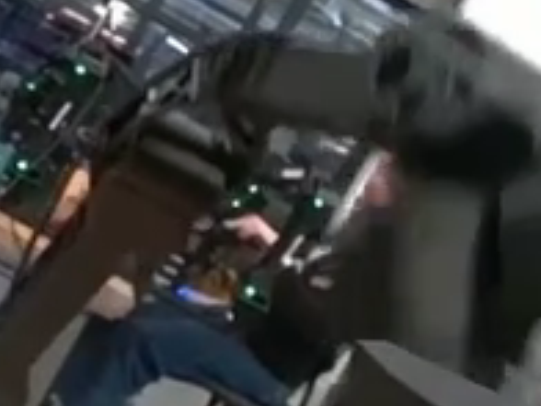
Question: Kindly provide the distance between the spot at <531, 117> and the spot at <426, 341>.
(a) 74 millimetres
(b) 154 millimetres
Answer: (a) 74 millimetres

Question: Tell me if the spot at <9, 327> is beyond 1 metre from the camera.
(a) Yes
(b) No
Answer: (b) No

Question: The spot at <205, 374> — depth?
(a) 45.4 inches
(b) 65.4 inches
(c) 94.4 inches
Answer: (c) 94.4 inches

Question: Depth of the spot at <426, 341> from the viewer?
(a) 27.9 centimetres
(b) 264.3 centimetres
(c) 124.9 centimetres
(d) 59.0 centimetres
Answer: (a) 27.9 centimetres

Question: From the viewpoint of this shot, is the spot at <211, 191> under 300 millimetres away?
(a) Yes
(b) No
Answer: (b) No

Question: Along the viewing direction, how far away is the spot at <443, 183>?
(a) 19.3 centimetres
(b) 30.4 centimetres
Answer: (b) 30.4 centimetres

